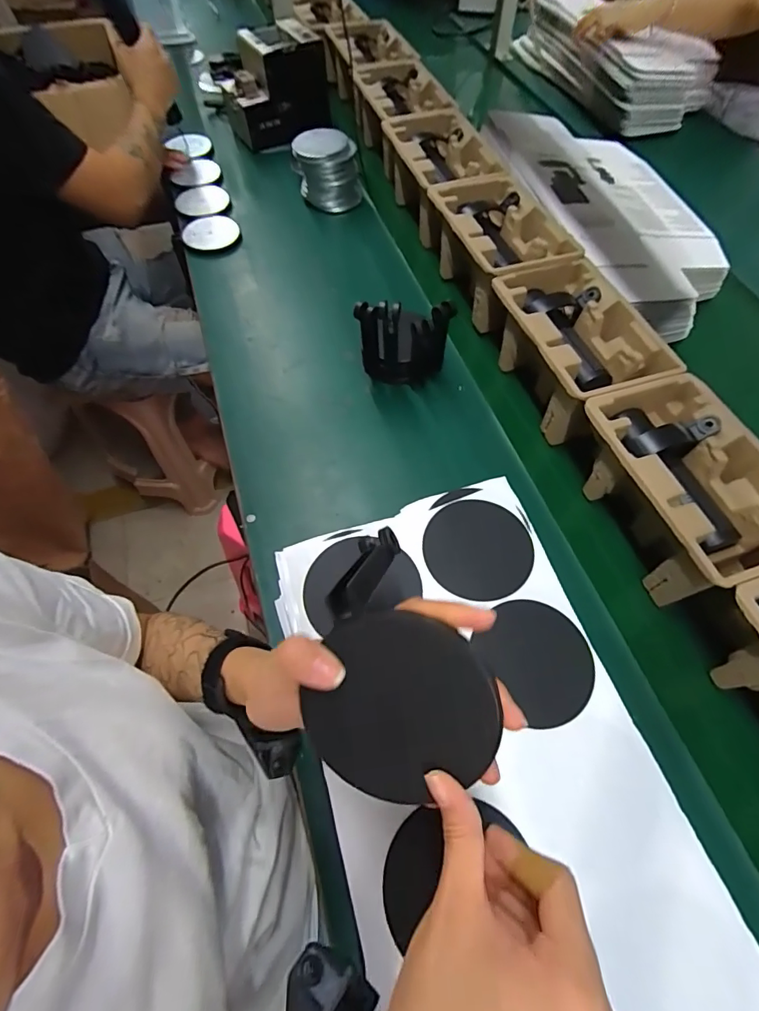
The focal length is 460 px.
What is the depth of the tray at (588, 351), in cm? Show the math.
Edge pixels: (494, 279), (583, 426)
Physical size ≈ 22.7 cm
Size in pixels = sqrt((583 - 494)^2 + (426 - 279)^2) = 172 px
Depth = focal length * physical size / size in pixels = 460 * 22.7 / 172 = 60.7 cm
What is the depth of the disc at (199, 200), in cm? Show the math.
Edge pixels: (175, 206), (230, 197)
Physical size ≈ 10.6 cm
Size in pixels = sqrt((230 - 175)^2 + (206 - 197)^2) = 56 px
Depth = focal length * physical size / size in pixels = 460 * 10.6 / 56 = 87.1 cm
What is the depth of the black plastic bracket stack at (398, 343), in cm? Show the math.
Edge pixels: (353, 313), (455, 313)
Physical size ≈ 13.2 cm
Size in pixels = 455 - 353 = 102 px
Depth = focal length * physical size / size in pixels = 460 * 13.2 / 102 = 59.5 cm
